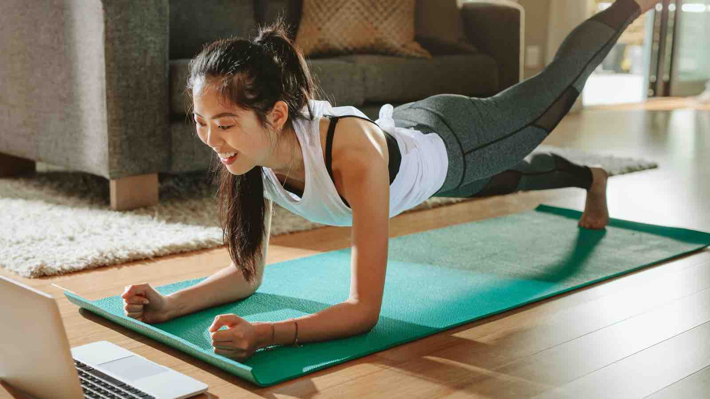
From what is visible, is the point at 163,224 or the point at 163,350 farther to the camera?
the point at 163,224

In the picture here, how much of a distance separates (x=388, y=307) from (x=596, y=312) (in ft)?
1.30

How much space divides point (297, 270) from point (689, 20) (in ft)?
20.0

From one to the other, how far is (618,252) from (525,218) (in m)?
0.41

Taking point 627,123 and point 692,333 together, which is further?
point 627,123

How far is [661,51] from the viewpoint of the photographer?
21.5ft

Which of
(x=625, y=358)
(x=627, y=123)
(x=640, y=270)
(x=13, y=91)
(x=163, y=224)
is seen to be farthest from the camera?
(x=627, y=123)

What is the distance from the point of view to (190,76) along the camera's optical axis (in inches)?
48.9

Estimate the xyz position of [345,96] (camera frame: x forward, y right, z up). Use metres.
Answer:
(2.65, -0.03, 0.35)

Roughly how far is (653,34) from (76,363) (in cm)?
632

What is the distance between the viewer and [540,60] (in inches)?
196

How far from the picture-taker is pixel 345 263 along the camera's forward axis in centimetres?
178

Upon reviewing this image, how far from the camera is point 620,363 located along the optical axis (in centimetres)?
122

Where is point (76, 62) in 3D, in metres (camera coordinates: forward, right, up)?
(2.26, -0.81, 0.40)

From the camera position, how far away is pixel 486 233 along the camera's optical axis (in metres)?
2.09

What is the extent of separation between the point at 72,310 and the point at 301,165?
20.5 inches

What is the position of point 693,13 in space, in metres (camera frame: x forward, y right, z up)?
(6.74, 2.94, 1.62)

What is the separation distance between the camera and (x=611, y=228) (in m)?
2.13

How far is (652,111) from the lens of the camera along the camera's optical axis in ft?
18.2

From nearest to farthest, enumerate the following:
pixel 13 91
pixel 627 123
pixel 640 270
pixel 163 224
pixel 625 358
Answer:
pixel 625 358 → pixel 640 270 → pixel 163 224 → pixel 13 91 → pixel 627 123

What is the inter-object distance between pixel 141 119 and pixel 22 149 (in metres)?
0.58

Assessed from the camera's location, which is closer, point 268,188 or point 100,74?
point 268,188

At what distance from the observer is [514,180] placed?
1.93 metres
